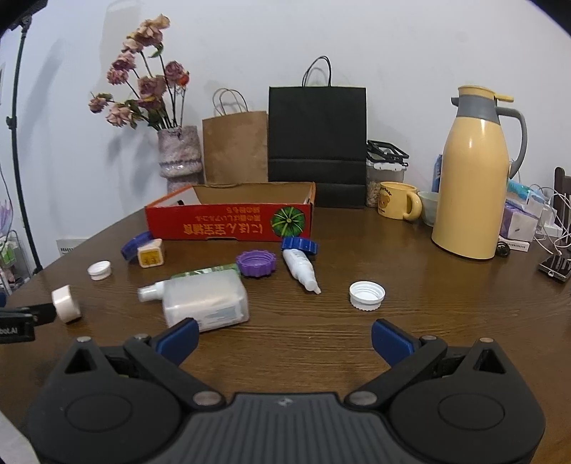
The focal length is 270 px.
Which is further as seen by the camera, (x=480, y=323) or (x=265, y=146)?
(x=265, y=146)

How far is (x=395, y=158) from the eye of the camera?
62.2 cm

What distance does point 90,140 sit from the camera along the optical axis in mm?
783

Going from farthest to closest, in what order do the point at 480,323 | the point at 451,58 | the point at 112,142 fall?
1. the point at 112,142
2. the point at 451,58
3. the point at 480,323

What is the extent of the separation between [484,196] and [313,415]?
0.46m

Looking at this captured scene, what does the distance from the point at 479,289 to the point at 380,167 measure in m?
0.42

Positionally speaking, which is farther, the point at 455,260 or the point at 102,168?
the point at 102,168

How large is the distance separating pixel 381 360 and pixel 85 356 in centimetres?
22.4

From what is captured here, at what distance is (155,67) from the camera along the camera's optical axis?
0.65 m

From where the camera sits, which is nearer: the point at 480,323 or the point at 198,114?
the point at 480,323

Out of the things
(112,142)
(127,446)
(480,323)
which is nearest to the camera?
(127,446)

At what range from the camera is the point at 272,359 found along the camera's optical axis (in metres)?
0.23

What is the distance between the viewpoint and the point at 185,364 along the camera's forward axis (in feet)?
0.71

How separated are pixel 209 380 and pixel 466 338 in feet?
0.85

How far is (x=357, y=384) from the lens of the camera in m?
0.20

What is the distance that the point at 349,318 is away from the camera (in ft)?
0.90

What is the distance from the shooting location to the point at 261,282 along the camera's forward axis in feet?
1.14

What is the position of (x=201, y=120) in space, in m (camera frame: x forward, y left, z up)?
(0.733, 0.272, 0.436)

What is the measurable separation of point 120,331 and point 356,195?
60.8 centimetres

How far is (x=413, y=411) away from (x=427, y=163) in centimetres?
84.2

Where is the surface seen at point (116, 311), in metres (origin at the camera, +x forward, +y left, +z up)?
(0.281, 0.215, -0.068)

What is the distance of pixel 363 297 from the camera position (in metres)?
0.28

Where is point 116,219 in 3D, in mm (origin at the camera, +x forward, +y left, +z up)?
(926, 703, 157)
